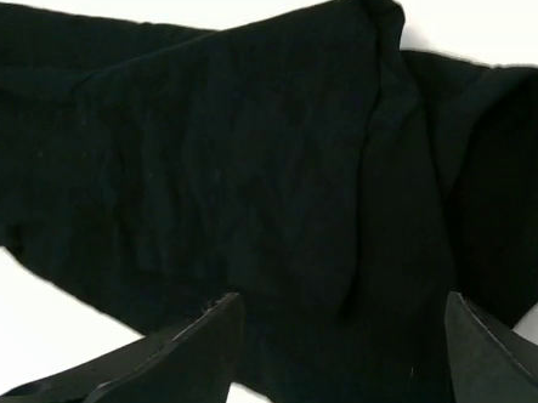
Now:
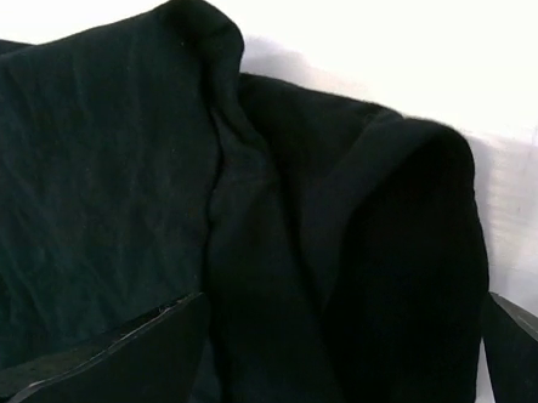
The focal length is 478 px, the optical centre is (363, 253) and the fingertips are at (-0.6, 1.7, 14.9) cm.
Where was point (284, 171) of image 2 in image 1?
[427, 98]
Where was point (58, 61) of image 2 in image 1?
[272, 29]
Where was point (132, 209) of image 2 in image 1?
[305, 132]
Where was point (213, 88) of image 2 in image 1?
[381, 46]
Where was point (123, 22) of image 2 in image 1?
[325, 3]
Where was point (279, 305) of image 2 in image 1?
[411, 191]
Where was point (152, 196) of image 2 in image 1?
[322, 121]
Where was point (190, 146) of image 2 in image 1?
[358, 84]
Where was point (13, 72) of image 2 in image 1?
[235, 38]
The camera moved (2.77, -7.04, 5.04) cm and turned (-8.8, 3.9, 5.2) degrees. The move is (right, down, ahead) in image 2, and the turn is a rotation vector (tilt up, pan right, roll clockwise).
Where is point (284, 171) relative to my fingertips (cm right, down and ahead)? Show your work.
In image 1: (427, 98)
Lens distortion: small
Corrected for the turn = (427, 98) rotated by (8.8, -3.9, -5.2) degrees = (379, 9)
Disparity in y = 9 - 171 = -162 px
Pixels from centre = 9 - 253 = -244 px
Depth = (focal length * move down - pixels from centre * move ahead) / disparity = (478 * (-7.04) - (-244) * 5.04) / (-162) = (-3365.12 - (-1229.76)) / (-162) = -2135.36 / (-162) = 13.2 cm
Right of the camera = (x - centre x) * depth / focal length = (284 - 363) * 13.2 / 478 = -2.2 cm
Down from the camera = (y - centre y) * depth / focal length = (171 - 253) * 13.2 / 478 = -2.3 cm
Offset = (right, down, depth) - fingertips = (-2.2, -2.3, 13.2) - (-0.6, 1.7, 14.9) = (-1.6, -4.0, -1.7) cm
Would the fingertips close on that exact spot? no
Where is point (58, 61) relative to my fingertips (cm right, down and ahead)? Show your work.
In image 1: (272, 29)
Lens distortion: small
Corrected for the turn = (272, 29) rotated by (8.8, -3.9, -5.2) degrees = (202, -61)
Disparity in x = 202 - 58 = 144 px
Pixels from centre = 202 - 363 = -161 px
Depth = (focal length * move right - pixels from centre * move ahead) / disparity = (478 * 2.77 - (-161) * 5.04) / 144 = (1324.06 - (-811.44)) / 144 = 2135.5 / 144 = 14.8 cm
Right of the camera ~ -9.6 cm
Down from the camera ~ -6.1 cm
Offset = (right, down, depth) - fingertips = (-9.6, -6.1, 14.8) - (-0.6, 1.7, 14.9) = (-9.0, -7.8, -0.1) cm
Would the fingertips close on that exact spot? no
